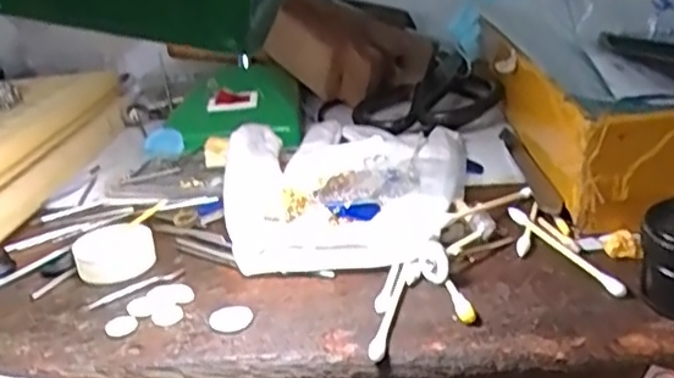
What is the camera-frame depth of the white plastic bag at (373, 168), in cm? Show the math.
Opposite edges: (222, 196), (462, 191)
True span across the line of sight ≈ 11.8 cm
Span in the image = √((462 − 222)² + (196 − 191)²) = 240 px
Focal length ≈ 700 px
Depth = focal length × true span / span in the image = 700 × 11.8 / 240 = 34.4 cm
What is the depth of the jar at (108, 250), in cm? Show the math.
Opposite edges: (72, 253), (156, 253)
True span across the line of sight ≈ 3.5 cm
Span in the image = 156 − 72 = 84 px
Depth = focal length × true span / span in the image = 700 × 3.5 / 84 = 29.2 cm
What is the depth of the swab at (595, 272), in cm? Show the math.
Opposite edges: (507, 209), (625, 295)
True span across the line of sight ≈ 5.7 cm
Span in the image = √((625 − 507)² + (295 − 209)²) = 146 px
Depth = focal length × true span / span in the image = 700 × 5.7 / 146 = 27.3 cm
